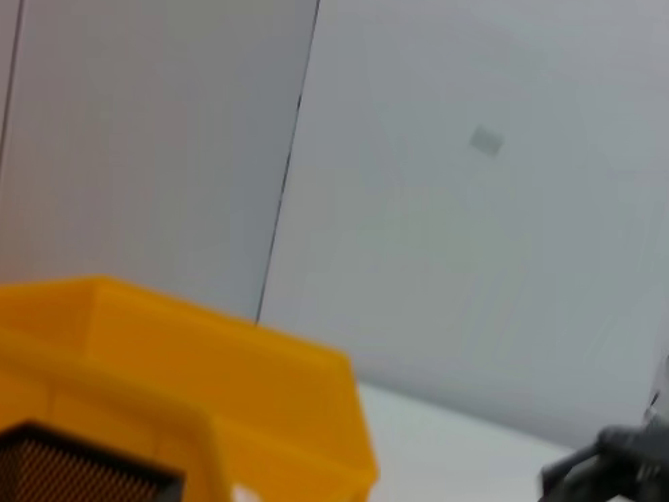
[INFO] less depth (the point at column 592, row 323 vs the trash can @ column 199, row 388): The trash can @ column 199, row 388.
